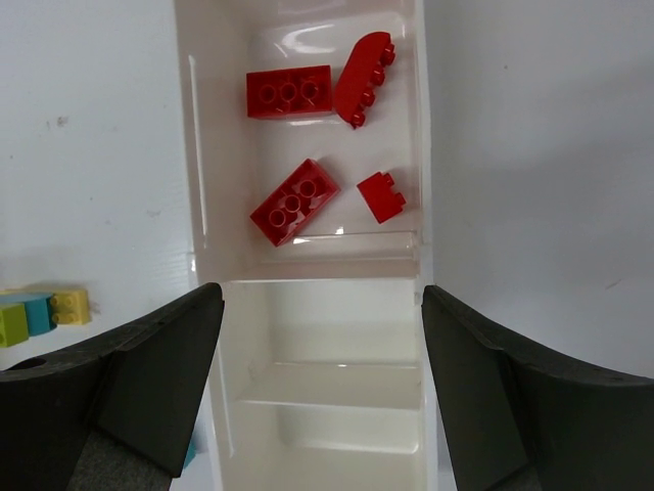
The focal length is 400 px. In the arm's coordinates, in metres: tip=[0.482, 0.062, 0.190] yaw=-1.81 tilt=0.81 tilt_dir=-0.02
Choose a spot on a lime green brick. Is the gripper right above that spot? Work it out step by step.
Lime green brick: pixel (12, 312)
Spot straight below the gripper: (376, 251)
Gap right in the picture ~ -0.286 m
Gap up in the picture ~ -0.052 m
Picture right, in the arm's axes = (cos(yaw), sin(yaw)) = (cos(-1.81), sin(-1.81)) = (-0.237, -0.972)
Picture up, in the arm's axes = (-sin(yaw), cos(yaw)) = (0.972, -0.237)
Move = gap right * picture right + gap up * picture up = -0.286 * (-0.237, -0.972) + (-0.052) * (0.972, -0.237) = (0.017, 0.290) m
Goal = tip + move = (0.482, 0.062) + (0.017, 0.290) = (0.499, 0.352) m
Distance to move = sqrt(0.017**2 + 0.290**2) = 0.290 m
Lined up (within 0.02 m)? 0.290 >= 0.02, so no
